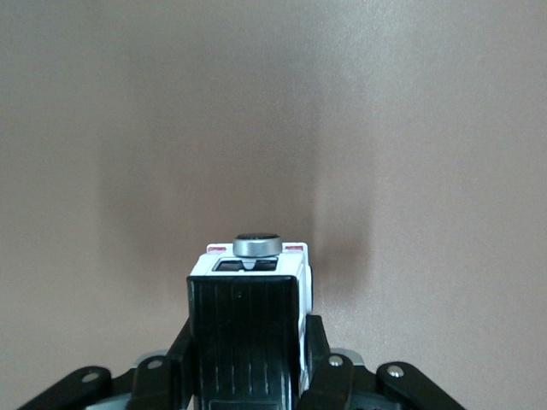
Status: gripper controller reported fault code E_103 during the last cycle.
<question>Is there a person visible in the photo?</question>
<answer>No, there is no person visible in the photo.</answer>
<question>Guess how far the spot seen at column 251, row 298 is from the lens.</question>
<answer>0.121 m</answer>
<question>How far is the spot at pixel column 438, row 382 to the spot at pixel column 473, row 305?</question>
<answer>0.045 m</answer>
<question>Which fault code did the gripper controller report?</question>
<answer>The gripper controller reported fault code E_103.</answer>
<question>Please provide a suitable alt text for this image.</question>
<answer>A black and white robotic gripper with dark linkages on either side is seen against a plain, greyish-beige surface.</answer>
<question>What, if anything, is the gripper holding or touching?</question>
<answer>The gripper does not appear to be holding any object, although its far end is out of view.</answer>
<question>how far the spot at pixel column 491, row 237 from the spot seen at column 251, row 298</question>
<answer>0.127 m</answer>
